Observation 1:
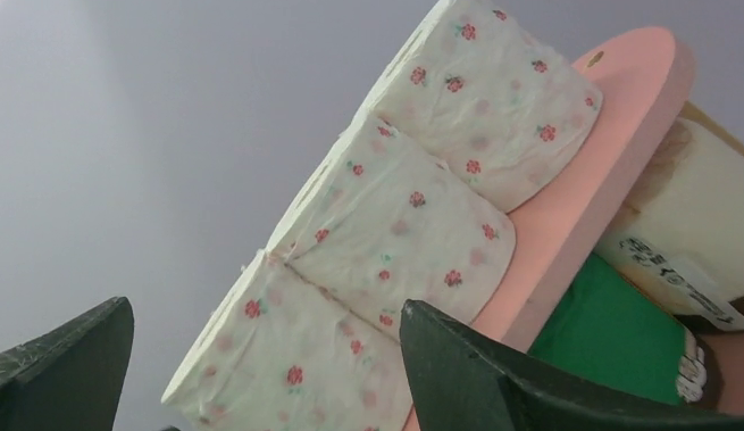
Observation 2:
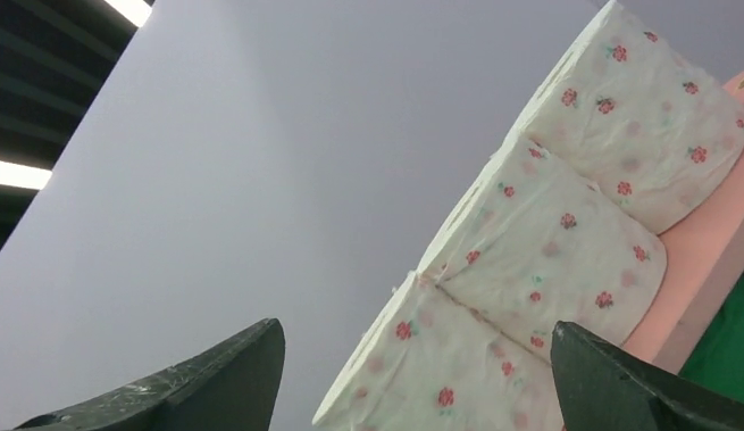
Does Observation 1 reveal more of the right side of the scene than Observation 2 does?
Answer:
Yes.
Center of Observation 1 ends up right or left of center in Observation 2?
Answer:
Right.
